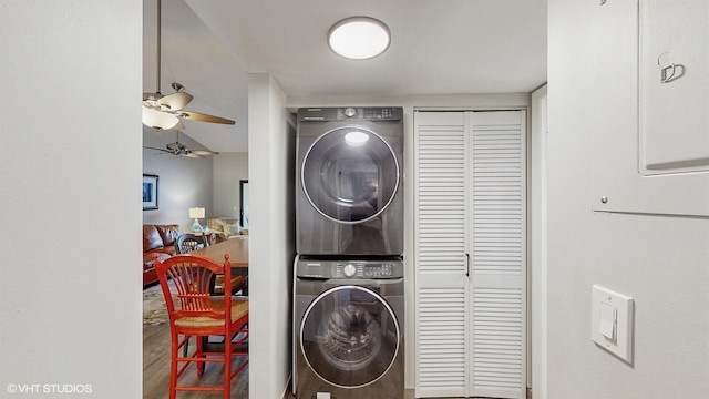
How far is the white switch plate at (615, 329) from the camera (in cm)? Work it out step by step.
Endpoints: (594, 285), (631, 364)
Physical size ≈ 16.9 cm
Size in pixels = sqrt((631 - 594)^2 + (364 - 285)^2) = 87 px
Focal length ≈ 300 px
Depth = focal length * physical size / size in pixels = 300 * 16.9 / 87 = 58.3 cm
